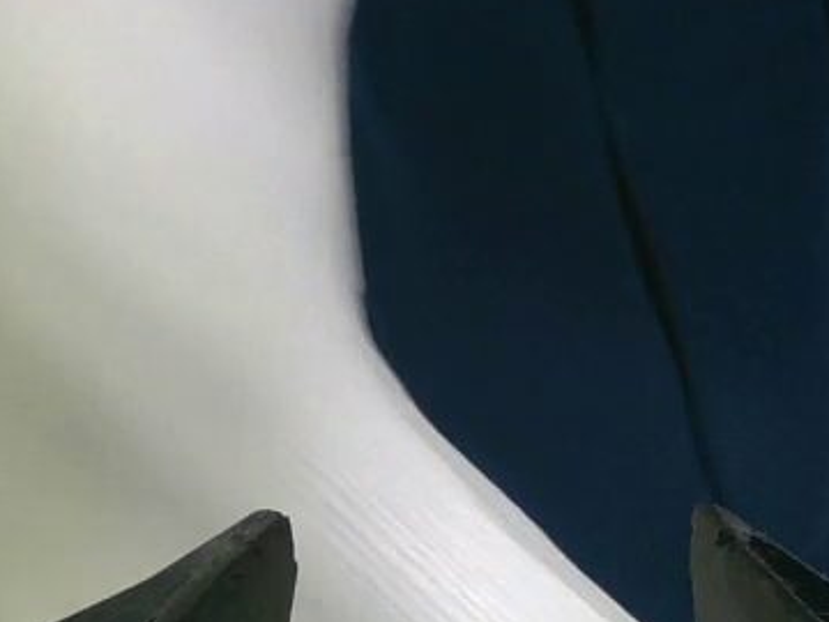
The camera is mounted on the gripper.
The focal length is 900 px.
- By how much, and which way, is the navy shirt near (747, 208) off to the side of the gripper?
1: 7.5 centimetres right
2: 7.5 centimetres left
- 1
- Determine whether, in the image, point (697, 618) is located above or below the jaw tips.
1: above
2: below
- 2
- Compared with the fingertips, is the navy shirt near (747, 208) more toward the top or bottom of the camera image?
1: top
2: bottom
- 1
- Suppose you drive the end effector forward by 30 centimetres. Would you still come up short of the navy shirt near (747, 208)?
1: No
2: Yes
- 1
